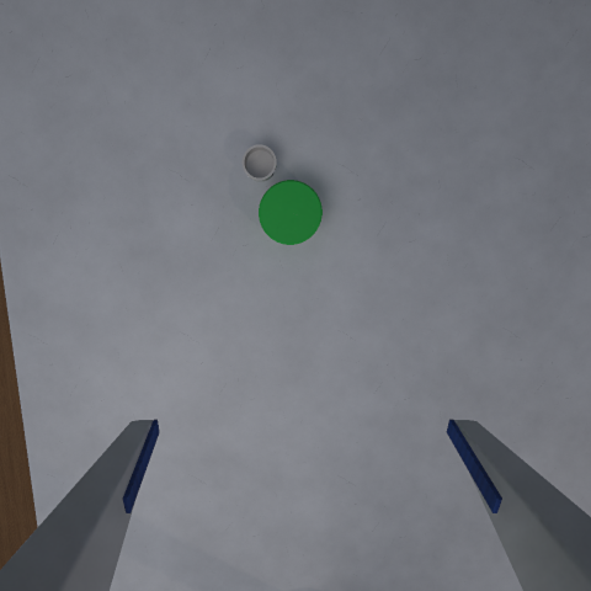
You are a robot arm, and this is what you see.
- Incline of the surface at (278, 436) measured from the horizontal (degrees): 0
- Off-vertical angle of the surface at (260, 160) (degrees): 90
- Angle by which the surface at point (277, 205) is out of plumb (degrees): 90
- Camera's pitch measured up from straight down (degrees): 9
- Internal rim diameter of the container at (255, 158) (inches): 1
